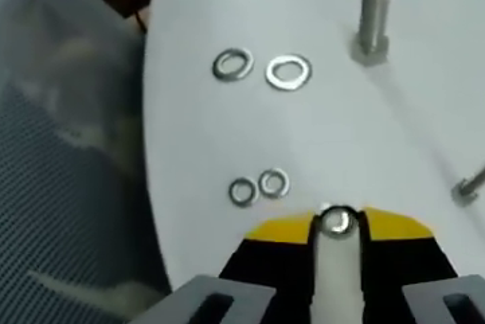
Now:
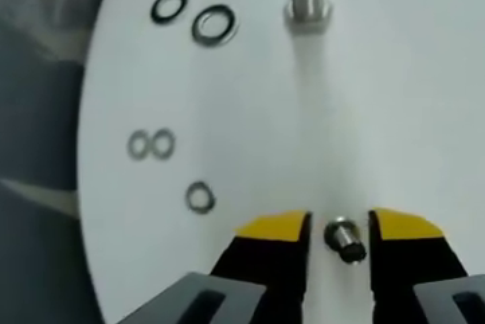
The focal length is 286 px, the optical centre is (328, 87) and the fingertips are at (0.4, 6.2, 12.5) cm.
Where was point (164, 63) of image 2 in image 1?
[247, 113]
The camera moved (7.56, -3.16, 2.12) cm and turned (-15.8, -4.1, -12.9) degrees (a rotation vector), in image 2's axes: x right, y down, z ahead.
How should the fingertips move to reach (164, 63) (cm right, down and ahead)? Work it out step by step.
Match in image 1: (247, 113)
Lens distortion: too large to triangulate
Estimated depth ≈ 17.8 cm
Right of the camera ≈ -11.6 cm
Down from the camera ≈ -1.7 cm
From the fingertips = (right, down, depth) - fingertips = (-11.6, -1.7, 17.8) - (0.4, 6.2, 12.5) = (-12.0, -7.9, 5.3) cm
Between the fingers? no
